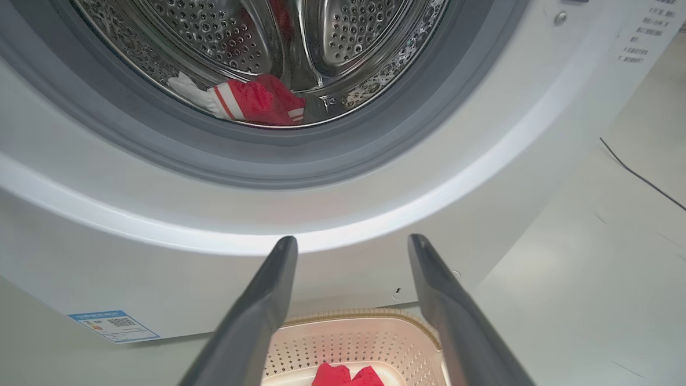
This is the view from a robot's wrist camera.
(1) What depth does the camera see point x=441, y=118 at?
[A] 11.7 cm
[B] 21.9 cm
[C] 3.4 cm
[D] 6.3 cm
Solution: [B]
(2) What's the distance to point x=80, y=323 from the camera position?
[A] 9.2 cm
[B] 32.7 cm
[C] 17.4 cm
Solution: [B]
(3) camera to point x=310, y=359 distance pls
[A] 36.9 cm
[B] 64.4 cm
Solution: [A]
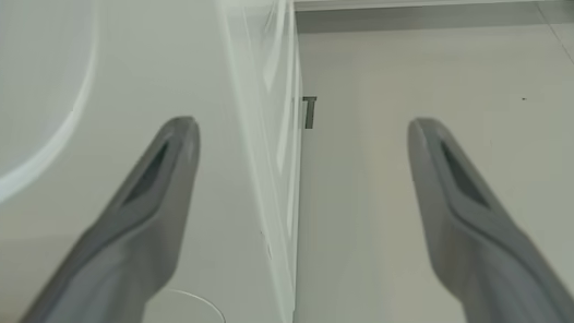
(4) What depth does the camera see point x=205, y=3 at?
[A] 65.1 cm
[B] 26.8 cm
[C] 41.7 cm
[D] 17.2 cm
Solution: [B]
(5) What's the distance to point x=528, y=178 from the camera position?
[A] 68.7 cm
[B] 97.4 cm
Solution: [A]
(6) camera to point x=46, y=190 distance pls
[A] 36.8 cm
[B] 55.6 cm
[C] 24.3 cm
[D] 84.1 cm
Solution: [A]
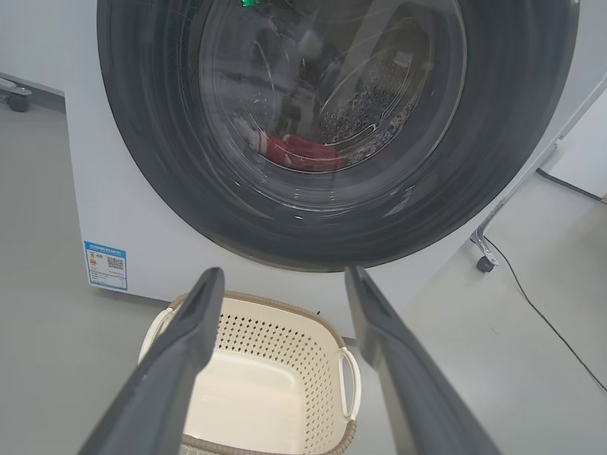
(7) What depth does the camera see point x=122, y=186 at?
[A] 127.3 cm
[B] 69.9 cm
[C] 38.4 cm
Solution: [C]
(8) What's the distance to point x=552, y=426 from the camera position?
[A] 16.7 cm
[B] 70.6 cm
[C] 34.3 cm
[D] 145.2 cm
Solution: [B]
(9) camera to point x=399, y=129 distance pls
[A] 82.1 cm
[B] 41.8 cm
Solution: [B]
